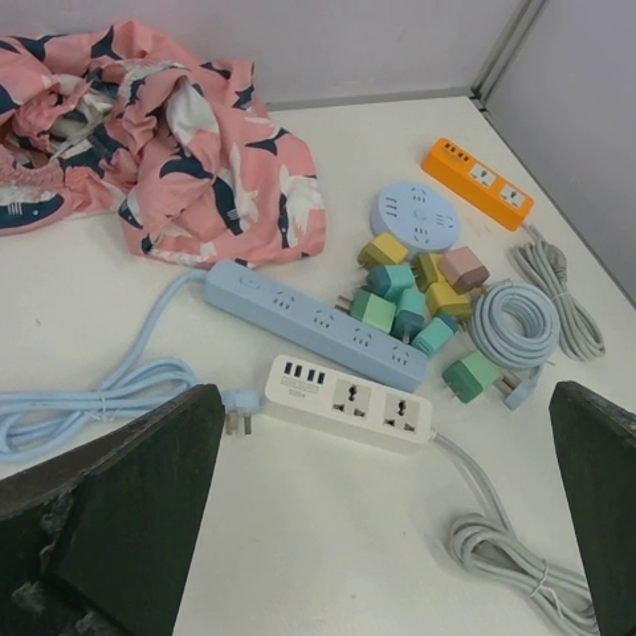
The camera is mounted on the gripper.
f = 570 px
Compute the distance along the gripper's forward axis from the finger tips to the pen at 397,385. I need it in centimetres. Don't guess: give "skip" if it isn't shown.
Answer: skip
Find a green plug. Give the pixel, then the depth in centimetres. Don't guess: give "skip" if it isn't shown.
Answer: 372,310, 59.2 centimetres
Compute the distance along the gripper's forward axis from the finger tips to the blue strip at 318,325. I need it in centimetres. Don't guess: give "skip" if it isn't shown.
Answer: 26.5
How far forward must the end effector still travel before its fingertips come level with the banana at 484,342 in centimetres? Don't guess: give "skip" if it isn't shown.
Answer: skip
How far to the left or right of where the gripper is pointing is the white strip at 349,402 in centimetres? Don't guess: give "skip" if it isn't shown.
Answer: left by 3.7
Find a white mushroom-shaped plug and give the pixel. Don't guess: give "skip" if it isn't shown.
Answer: skip
